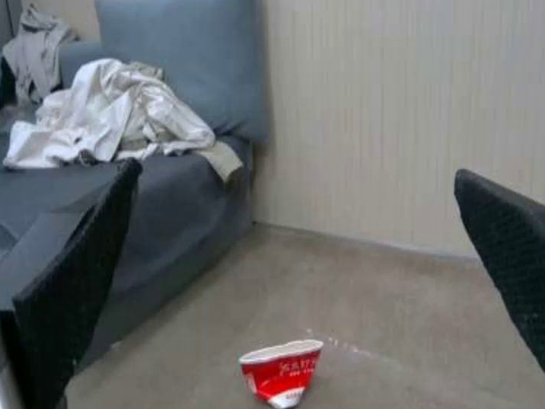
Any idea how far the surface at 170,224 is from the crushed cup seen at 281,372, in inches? 16.2 in
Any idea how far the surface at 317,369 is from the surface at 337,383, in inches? 2.0 in
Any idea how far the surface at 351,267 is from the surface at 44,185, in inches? 32.2 in
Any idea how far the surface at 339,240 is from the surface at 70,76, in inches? 46.0 in
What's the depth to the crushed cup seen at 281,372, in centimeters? 69.5 cm
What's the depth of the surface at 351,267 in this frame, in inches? 42.5 in
